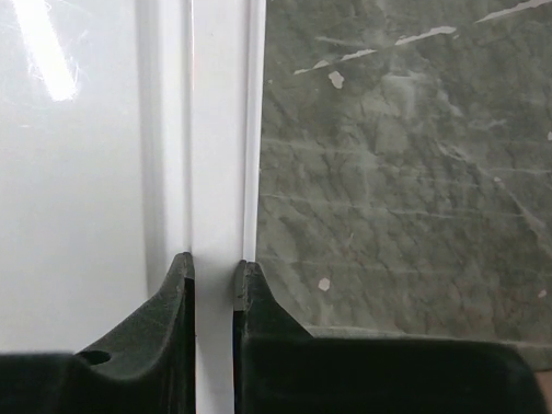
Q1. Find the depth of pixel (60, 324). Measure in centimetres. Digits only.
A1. 17.8

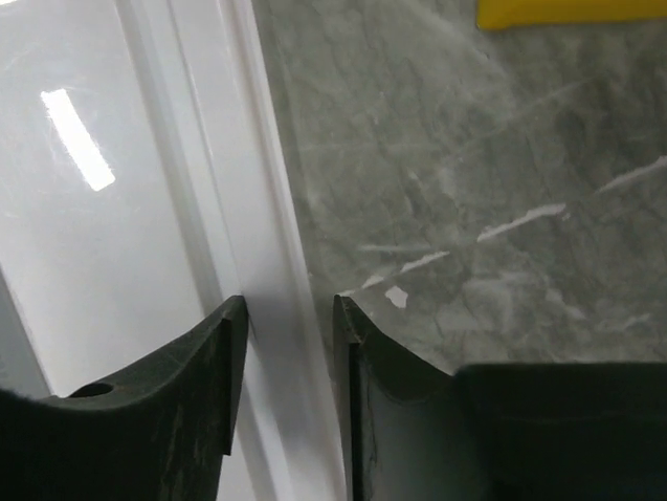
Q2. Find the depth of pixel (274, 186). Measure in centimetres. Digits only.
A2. 14.8

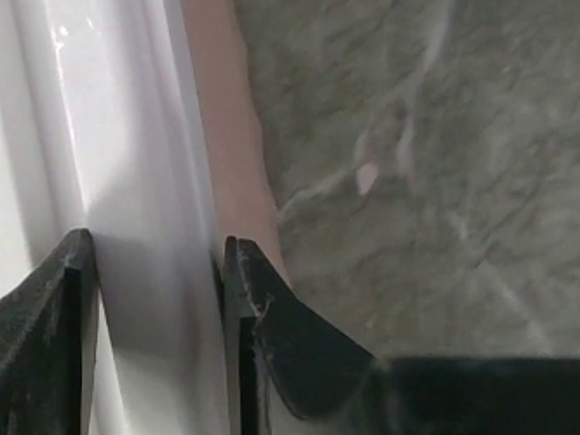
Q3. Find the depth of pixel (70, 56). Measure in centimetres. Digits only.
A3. 13.3

